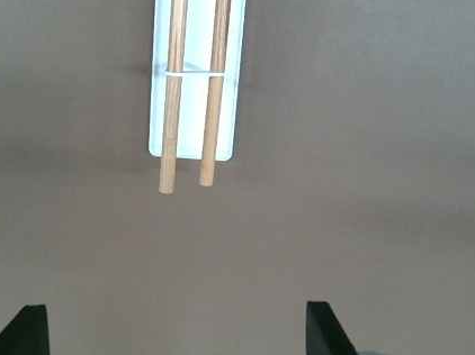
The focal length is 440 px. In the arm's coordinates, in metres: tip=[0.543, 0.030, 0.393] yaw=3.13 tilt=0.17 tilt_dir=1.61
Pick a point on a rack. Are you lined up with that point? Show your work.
Rack: pixel (196, 112)
Spot straight below the gripper: (195, 121)
Error right in the picture ~ 0.002 m
Error up in the picture ~ 0.010 m
Picture right, in the arm's axes = (cos(yaw), sin(yaw)) = (cos(3.13), sin(3.13)) = (-1.000, 0.012)
Picture up, in the arm's axes = (-sin(yaw), cos(yaw)) = (-0.012, -1.000)
Move = error right * picture right + error up * picture up = 0.002 * (-1.000, 0.012) + 0.010 * (-0.012, -1.000) = (-0.002, -0.010) m
New position = tip + move = (0.543, 0.030) + (-0.002, -0.010) = (0.541, 0.020) m
Length of the move = sqrt((-0.002)**2 + (-0.010)**2) = 0.010 m
Lined up (within 0.02 m)? 0.010 < 0.02, so yes
